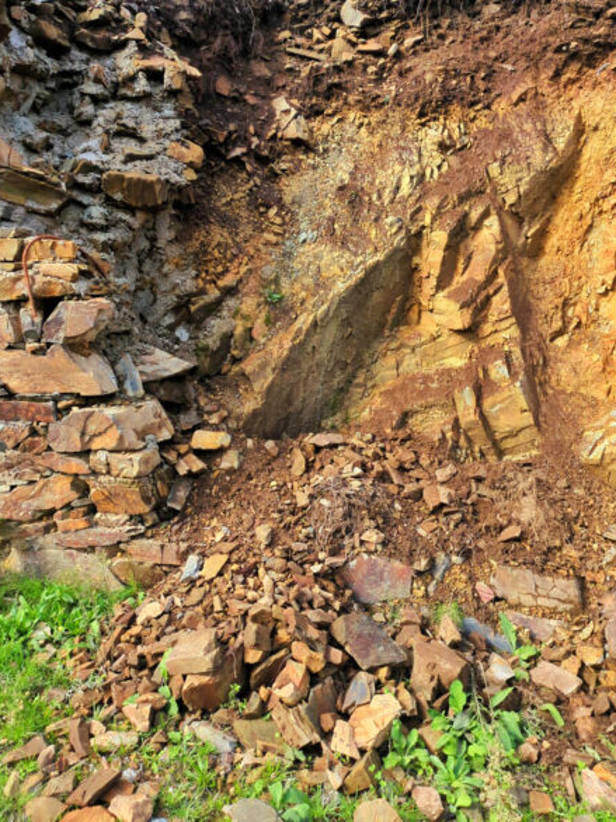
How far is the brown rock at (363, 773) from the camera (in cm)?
241.2
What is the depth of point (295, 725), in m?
2.62
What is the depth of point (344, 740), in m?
2.56
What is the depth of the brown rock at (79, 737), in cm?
260.7
